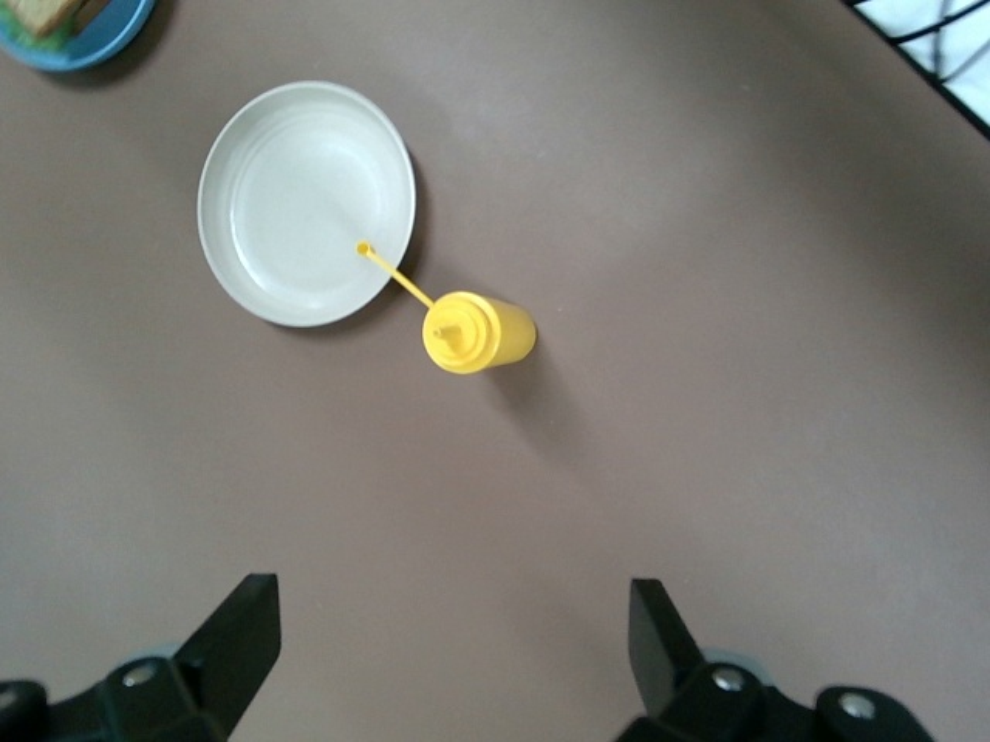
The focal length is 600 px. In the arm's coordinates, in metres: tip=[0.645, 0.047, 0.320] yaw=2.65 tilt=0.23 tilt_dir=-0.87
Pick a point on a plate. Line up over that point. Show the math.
Plate: pixel (307, 170)
Where the gripper would land: (566, 435)
Gap right in the image ≈ -0.219 m
Gap up in the image ≈ 0.223 m
Image right, in the arm's axes = (cos(yaw), sin(yaw)) = (cos(2.65), sin(2.65)) = (-0.882, 0.472)
Image up, in the arm's axes = (-sin(yaw), cos(yaw)) = (-0.472, -0.882)
Move = gap right × image right + gap up × image up = -0.219 × (-0.882, 0.472) + 0.223 × (-0.472, -0.882) = (0.088, -0.300) m
Target = tip + move = (0.645, 0.047) + (0.088, -0.300) = (0.733, -0.253) m
Length of the move = √(0.088² + (-0.300)²) = 0.313 m
Lined up already (within 0.02 m)? 0.313 ≥ 0.02, so no
